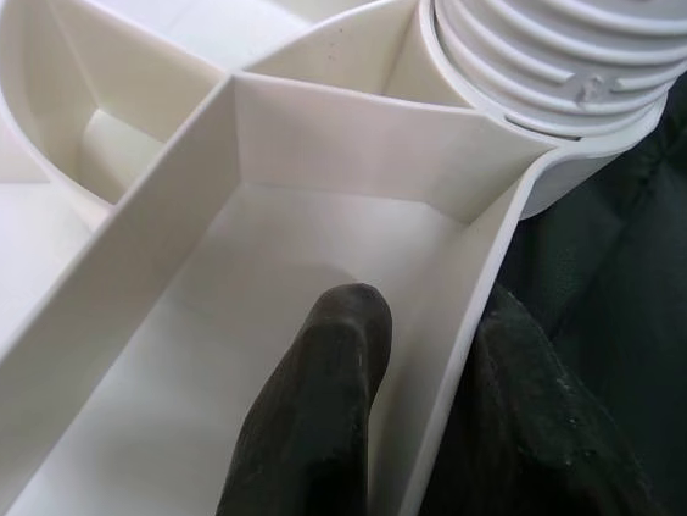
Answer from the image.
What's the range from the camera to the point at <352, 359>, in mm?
The depth is 67 millimetres.
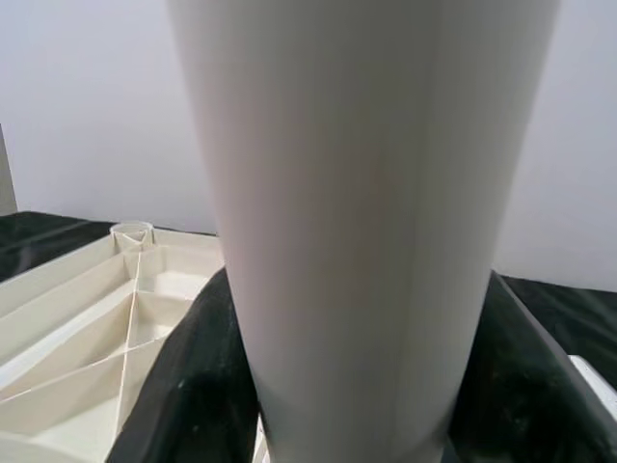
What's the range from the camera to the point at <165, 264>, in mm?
The depth is 453 millimetres.
